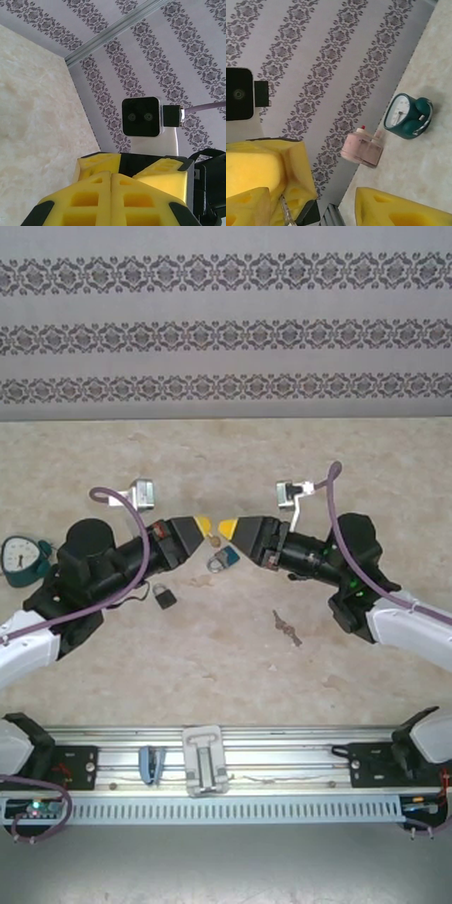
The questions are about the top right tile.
Tell me the sideways offset of the clock @ (408, 116) relative to the end effector. Reply in plain English.
Answer:
The horizontal offset in the image from the tool tip to the clock @ (408, 116) is 18.9 centimeters to the right.
How much more must the gripper move forward for its fingers to be level with the clock @ (408, 116)? Reply in plain English.
Answer:
For the fingertips to be even with the clock @ (408, 116), the arm must advance 33.4 centimeters.
